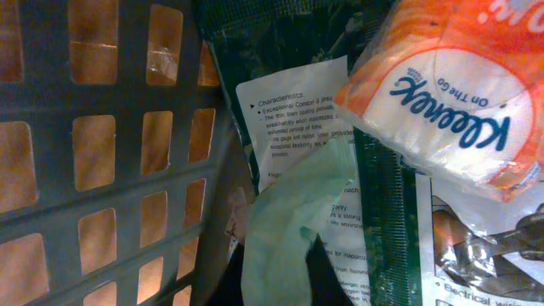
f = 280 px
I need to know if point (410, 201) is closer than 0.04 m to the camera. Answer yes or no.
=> No.
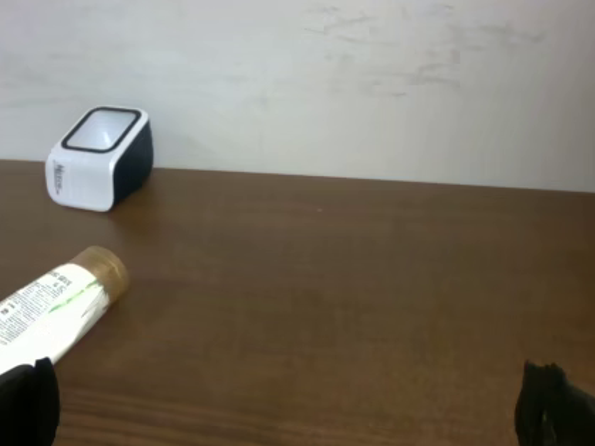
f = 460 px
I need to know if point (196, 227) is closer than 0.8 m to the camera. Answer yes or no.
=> Yes.
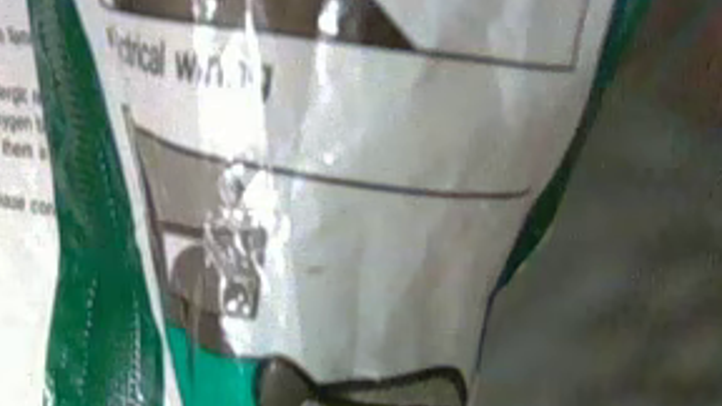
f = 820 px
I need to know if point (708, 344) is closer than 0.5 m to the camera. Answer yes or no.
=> Yes.
